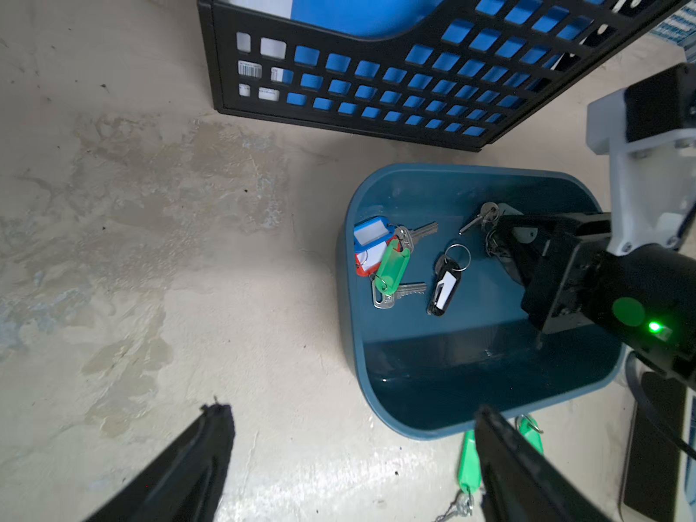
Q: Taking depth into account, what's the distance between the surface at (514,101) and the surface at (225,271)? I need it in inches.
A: 10.2 inches.
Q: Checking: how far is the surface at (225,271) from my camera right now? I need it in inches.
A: 8.4 inches.
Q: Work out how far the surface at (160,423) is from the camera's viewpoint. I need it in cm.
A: 19.1 centimetres.
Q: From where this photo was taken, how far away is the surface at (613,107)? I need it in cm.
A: 16.1 centimetres.
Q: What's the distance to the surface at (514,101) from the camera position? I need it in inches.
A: 9.1 inches.
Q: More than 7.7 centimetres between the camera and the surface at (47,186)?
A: Yep.
